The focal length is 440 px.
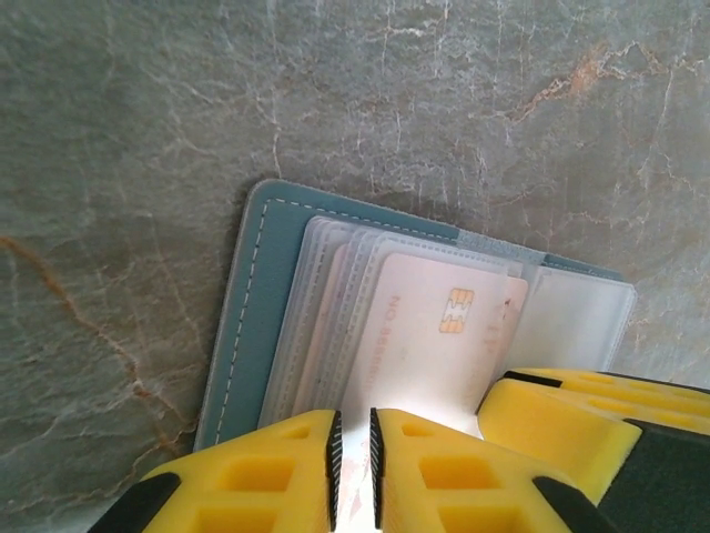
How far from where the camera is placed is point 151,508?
5.6cm

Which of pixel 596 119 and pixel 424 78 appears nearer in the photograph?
pixel 424 78

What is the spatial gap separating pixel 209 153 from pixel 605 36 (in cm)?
13.0

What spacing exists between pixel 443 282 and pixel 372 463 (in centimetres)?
4.3

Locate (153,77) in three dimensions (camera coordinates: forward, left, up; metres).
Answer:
(0.069, 0.031, 0.030)

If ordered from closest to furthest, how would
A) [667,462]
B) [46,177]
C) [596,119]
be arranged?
[46,177] < [667,462] < [596,119]

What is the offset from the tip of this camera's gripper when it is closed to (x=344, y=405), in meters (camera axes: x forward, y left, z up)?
(0.001, 0.002, 0.005)

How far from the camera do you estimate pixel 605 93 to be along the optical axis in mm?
143

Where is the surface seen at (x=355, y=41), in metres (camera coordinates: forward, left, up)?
(0.087, -0.001, 0.045)

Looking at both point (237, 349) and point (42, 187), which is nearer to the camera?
point (42, 187)

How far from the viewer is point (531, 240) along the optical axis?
142mm

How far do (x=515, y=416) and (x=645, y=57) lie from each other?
0.134m

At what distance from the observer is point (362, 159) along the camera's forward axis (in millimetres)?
95

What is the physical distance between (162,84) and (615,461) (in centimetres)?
11.1

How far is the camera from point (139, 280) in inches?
2.98

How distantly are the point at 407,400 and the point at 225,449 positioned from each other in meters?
0.048

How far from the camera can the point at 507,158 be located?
4.87 inches

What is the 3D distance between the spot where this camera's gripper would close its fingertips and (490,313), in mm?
48

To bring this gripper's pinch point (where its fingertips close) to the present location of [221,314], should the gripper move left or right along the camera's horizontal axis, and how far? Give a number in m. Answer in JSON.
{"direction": "left", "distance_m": 0.026}

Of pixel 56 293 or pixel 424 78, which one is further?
pixel 424 78

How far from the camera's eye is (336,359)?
0.091 metres

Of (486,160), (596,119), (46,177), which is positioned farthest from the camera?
(596,119)

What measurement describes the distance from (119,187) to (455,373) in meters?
0.087

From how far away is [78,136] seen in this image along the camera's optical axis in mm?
65

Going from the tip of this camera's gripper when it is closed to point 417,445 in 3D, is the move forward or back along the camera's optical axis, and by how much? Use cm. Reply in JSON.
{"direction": "back", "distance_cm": 2.1}

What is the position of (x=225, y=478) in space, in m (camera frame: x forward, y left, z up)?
(0.067, 0.019, -0.033)

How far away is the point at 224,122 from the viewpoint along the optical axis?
0.252 feet
